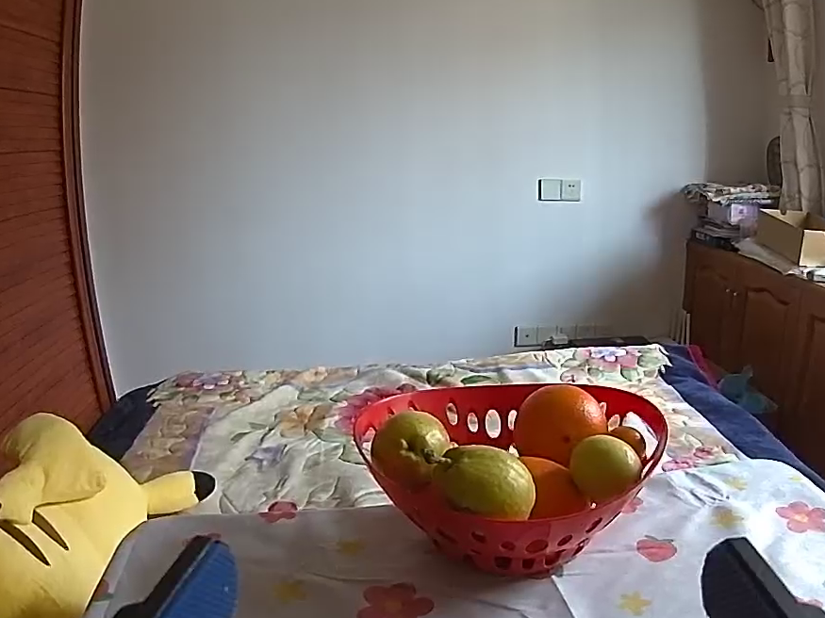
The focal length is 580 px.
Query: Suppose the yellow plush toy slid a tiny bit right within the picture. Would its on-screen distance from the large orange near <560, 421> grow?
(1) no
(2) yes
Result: 1
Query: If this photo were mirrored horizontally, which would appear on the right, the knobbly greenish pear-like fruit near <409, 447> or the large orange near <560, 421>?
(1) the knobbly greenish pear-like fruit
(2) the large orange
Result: 1
